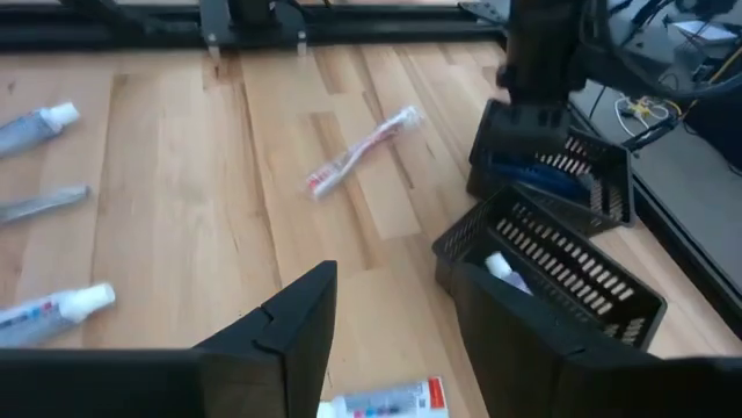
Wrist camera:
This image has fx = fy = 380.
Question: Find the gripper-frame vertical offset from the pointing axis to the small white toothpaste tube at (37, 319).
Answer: Move the gripper 9.8cm down.

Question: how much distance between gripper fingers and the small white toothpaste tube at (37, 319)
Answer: The gap is 27.1cm.

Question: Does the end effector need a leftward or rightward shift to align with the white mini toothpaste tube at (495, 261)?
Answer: Easy: right.

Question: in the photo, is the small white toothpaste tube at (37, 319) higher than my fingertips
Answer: No.

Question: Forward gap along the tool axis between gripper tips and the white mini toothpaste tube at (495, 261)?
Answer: About 18.8cm, forward only.

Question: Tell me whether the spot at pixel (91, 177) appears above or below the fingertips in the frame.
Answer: The spot at pixel (91, 177) appears above the fingertips in the frame.

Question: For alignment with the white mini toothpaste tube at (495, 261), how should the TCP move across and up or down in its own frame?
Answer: Go 9.7cm right and 9.6cm down.

